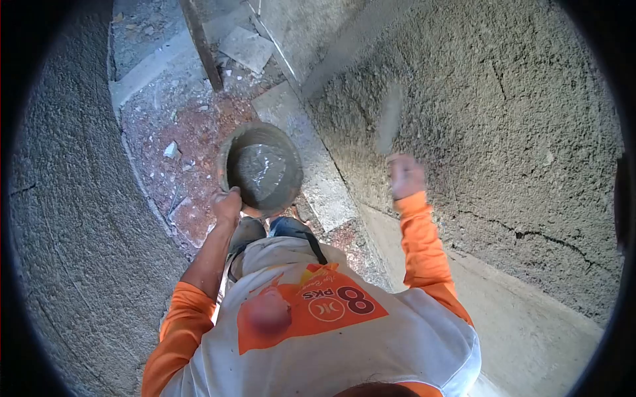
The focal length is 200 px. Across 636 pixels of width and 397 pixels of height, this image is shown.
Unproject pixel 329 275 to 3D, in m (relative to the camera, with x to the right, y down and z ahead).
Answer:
(0.013, 0.108, 0.297)

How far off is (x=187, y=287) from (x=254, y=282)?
129mm

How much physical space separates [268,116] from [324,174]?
0.48m

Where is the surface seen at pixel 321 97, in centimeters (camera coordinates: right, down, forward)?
(0.2, -47.2, 81.3)

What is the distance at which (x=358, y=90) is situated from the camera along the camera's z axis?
56.8cm

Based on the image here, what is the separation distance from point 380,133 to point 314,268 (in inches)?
18.95

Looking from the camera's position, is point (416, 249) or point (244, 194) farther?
point (244, 194)

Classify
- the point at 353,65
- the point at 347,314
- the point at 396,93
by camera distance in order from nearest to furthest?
the point at 347,314
the point at 396,93
the point at 353,65

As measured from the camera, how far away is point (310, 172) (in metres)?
1.21

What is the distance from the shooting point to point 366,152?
0.78 metres

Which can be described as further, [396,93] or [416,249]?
[396,93]

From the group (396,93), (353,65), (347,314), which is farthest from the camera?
(353,65)

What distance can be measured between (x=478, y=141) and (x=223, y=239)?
543mm

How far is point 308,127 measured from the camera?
1.12 m

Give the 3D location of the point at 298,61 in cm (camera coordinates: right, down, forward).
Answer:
(-10.9, -69.6, 81.1)

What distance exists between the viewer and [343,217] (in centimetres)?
130.8

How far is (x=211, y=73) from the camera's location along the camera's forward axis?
80.2cm

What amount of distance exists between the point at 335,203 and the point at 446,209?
81.3cm

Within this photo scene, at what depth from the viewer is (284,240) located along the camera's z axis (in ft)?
1.80

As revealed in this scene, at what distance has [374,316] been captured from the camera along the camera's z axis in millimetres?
215

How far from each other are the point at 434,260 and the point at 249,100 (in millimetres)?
1182

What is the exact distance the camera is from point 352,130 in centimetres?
76.7
